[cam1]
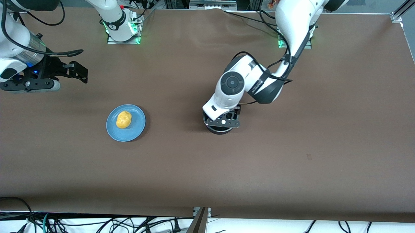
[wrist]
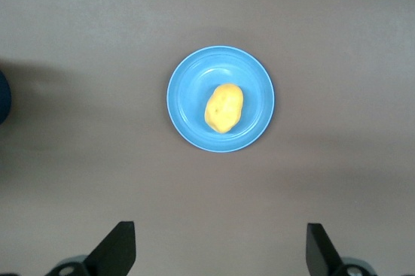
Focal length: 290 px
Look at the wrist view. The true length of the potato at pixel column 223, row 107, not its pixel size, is 4 in.
